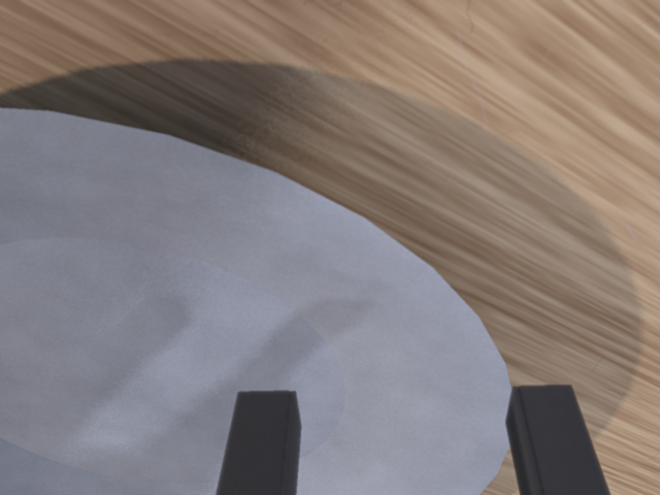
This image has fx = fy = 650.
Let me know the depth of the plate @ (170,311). around 19.5 cm
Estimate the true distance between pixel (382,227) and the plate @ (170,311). around 7.0 cm
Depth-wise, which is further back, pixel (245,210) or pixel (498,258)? pixel (498,258)
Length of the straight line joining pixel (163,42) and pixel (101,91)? around 2.0 cm
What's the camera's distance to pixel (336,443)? around 24.4 cm
